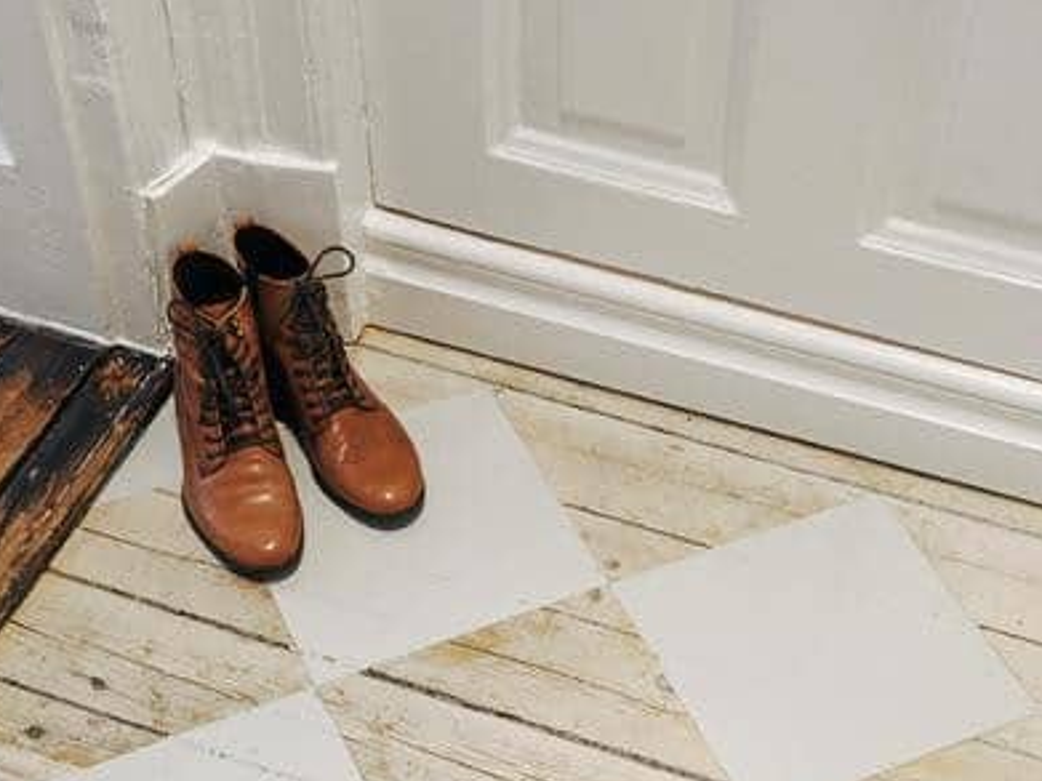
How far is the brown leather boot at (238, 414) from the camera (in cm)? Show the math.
Edge pixels: (180, 250), (259, 580)
Actual span ≈ 29.3 cm
Span in pixels = √((259 − 180)² + (580 − 250)²) = 339 px
Focal length ≈ 1860 px
Depth = focal length × actual span ÷ span in pixels = 1860 × 29.3 ÷ 339 = 160.8 cm
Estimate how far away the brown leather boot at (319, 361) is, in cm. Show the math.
Edge pixels: (283, 235), (380, 529)
Actual span ≈ 27.4 cm
Span in pixels = √((380 − 283)² + (529 − 235)²) = 310 px
Depth = focal length × actual span ÷ span in pixels = 1860 × 27.4 ÷ 310 = 164.4 cm
